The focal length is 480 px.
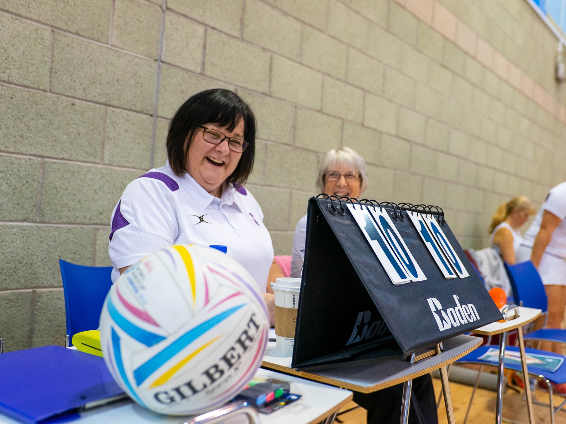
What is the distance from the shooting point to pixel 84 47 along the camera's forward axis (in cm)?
188

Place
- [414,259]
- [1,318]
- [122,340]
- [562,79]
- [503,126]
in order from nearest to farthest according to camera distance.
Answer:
[122,340] < [414,259] < [1,318] < [503,126] < [562,79]

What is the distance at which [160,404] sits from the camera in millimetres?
630

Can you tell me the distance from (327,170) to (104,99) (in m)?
1.04

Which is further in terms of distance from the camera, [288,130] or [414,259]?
[288,130]

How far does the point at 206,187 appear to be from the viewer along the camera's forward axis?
1472mm

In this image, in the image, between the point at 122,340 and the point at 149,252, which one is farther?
the point at 149,252

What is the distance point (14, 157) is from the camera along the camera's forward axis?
5.65 feet

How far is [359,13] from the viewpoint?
10.6 feet

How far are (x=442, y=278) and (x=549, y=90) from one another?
6.46 metres

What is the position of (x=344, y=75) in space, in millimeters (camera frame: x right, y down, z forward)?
(408, -899, 3159)

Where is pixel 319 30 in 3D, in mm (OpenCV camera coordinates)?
(222, -1114, 2943)

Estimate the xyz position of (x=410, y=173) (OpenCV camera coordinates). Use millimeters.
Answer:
(1032, -313, 3857)

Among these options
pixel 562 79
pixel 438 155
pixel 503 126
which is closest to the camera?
pixel 438 155

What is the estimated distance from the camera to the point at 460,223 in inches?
179

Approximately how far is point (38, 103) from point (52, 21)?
0.31 metres

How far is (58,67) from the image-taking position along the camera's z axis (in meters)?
1.82

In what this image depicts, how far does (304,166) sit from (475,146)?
267cm

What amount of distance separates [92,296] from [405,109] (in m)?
2.92

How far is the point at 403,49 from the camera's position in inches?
145

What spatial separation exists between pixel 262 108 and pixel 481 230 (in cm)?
326

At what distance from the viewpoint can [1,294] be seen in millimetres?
1722

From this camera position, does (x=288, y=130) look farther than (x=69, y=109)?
Yes
